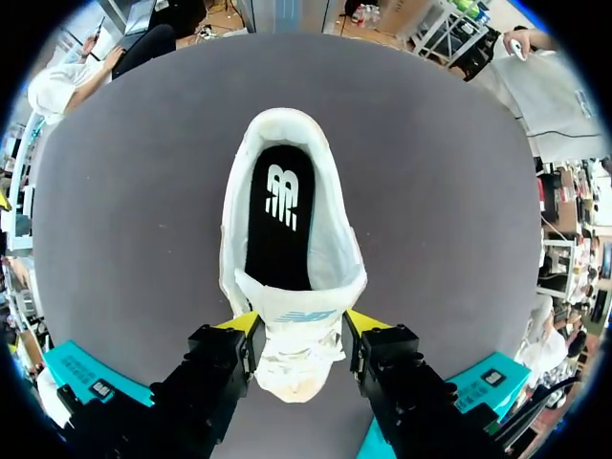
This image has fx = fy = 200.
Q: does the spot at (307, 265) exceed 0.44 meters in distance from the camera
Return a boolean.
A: False
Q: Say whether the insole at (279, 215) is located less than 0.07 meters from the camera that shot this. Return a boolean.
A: False
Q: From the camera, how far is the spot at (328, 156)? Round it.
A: 0.13 meters from the camera.
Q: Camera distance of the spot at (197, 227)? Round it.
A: Somewhere near 0.22 meters.
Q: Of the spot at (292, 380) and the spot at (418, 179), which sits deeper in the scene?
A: The spot at (418, 179) is farther.
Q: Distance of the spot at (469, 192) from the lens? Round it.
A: Depth: 0.24 meters.
